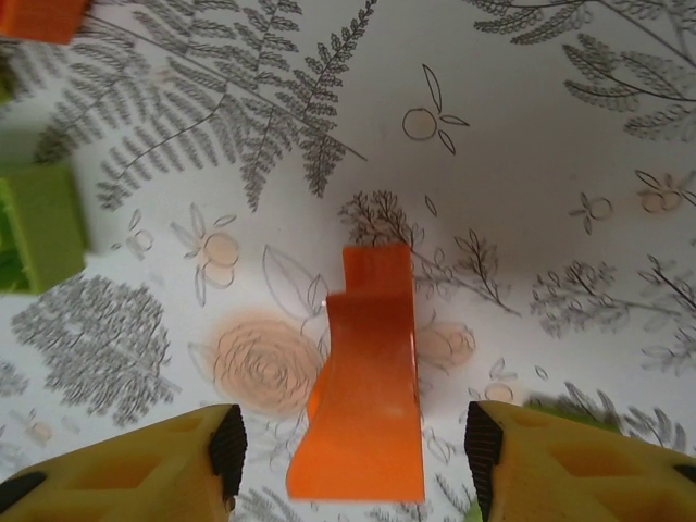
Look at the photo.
Prompt: Side offset from my fingertips to the orange brick at (370, 370) (centimeters)?
Response: 0.3 cm to the right

Prompt: Where does the orange brick at (370, 370) lie vertically with respect to the gripper's line of approach, according to the wrist camera (centimeters)?
Response: 0.7 cm up

